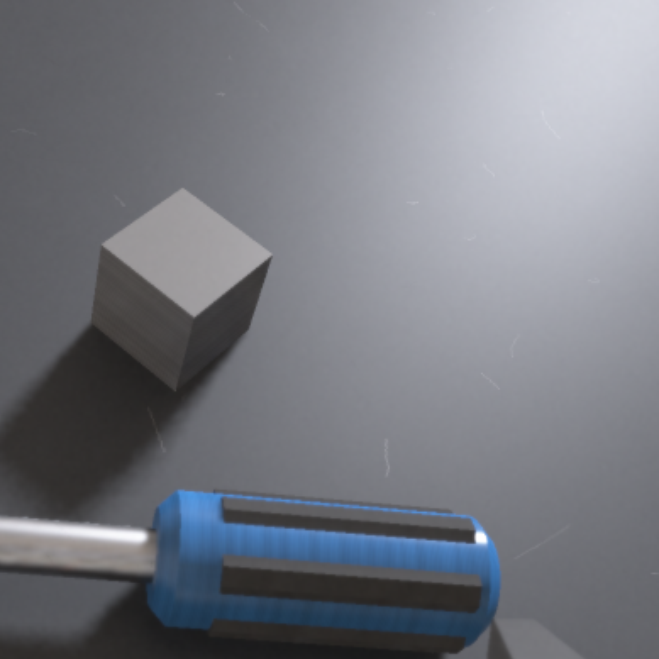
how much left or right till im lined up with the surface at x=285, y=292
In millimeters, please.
Best guess: 21 mm to the right.
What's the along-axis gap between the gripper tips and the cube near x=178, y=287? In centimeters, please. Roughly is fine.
I'd say 9 cm.
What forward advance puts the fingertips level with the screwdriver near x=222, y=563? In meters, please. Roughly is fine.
0.05 m in the pointing direction.
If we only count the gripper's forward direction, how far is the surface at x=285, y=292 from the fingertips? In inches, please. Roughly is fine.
5 in in the pointing direction.
